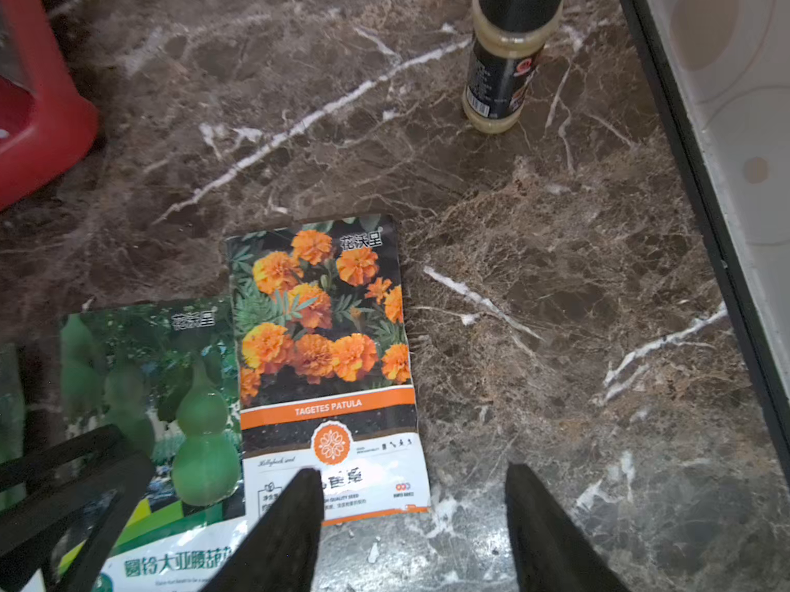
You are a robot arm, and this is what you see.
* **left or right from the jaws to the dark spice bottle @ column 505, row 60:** Right.
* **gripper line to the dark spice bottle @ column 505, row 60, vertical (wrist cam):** Up: 10.5 centimetres.
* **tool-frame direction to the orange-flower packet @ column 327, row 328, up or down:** Down.
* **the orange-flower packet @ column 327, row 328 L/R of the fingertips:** Left.
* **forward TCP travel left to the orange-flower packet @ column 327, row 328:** 12.6 centimetres.
